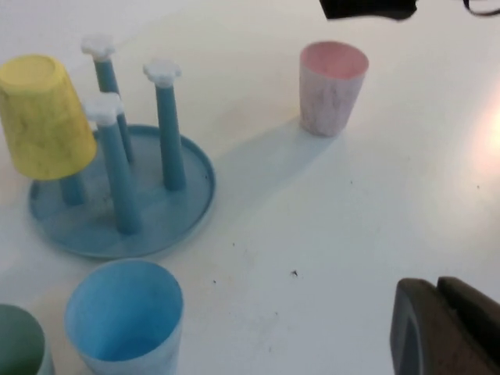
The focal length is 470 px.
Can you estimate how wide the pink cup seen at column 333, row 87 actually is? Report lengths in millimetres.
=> 66
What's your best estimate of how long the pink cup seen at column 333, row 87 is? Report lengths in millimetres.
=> 105
